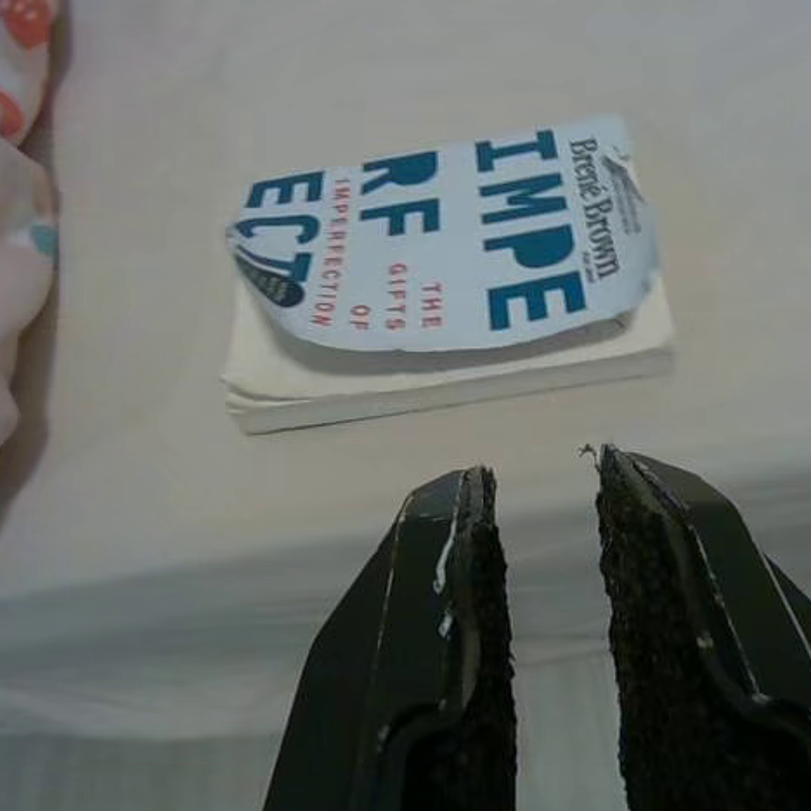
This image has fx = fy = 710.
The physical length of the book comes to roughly 19.7 centimeters.
